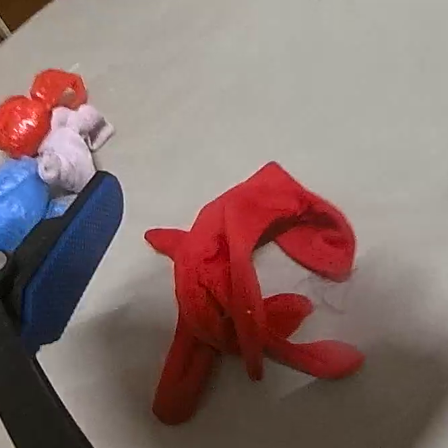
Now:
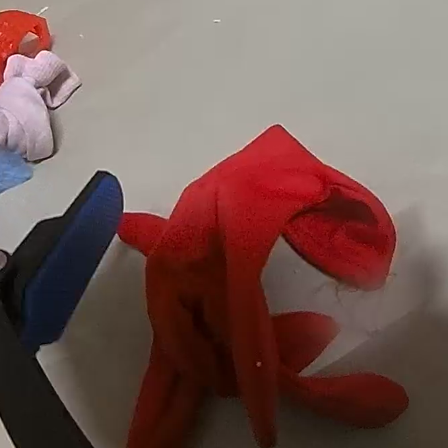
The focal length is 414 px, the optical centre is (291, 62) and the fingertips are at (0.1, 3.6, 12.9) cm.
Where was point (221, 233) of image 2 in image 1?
[227, 238]
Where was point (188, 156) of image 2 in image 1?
[205, 186]
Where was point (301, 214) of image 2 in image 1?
[286, 225]
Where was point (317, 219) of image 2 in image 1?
[299, 229]
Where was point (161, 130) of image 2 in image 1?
[183, 167]
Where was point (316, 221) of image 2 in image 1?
[299, 231]
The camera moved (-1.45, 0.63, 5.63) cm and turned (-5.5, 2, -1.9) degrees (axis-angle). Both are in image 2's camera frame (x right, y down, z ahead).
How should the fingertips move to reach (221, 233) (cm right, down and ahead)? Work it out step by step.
Match in image 1: (227, 238)
Lens distortion: significant, but it mostly cancels in the depth
Corrected for the turn = (227, 238) rotated by (5.5, -2, 1.9) degrees = (210, 191)
Shift in y = 191 - 233 = -42 px
Pixels from centre = 191 - 62 = 129 px
Depth = (focal length * move down - pixels from centre * move ahead) / shift = (414 * 0.63 - 129 * 5.63) / (-42) = (260.82 - 726.27) / (-42) = -465.45 / (-42) = 11.1 cm
Right of the camera ~ -2.0 cm
Down from the camera ~ 4.9 cm
Offset = (right, down, depth) - fingertips = (-2.0, 4.9, 11.1) - (0.1, 3.6, 12.9) = (-2.1, 1.3, -1.8) cm
Would closing now pinch that exact spot? maybe
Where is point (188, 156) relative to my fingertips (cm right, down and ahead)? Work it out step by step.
Match in image 1: (205, 186)
Lens distortion: too large to triangulate
Depth by eye ~ 17.9 cm
Right of the camera ~ -4.6 cm
Down from the camera ~ 4.2 cm
Offset = (right, down, depth) - fingertips = (-4.6, 4.2, 17.9) - (0.1, 3.6, 12.9) = (-4.7, 0.6, 5.0) cm
Would closing now pinch that exact spot? no
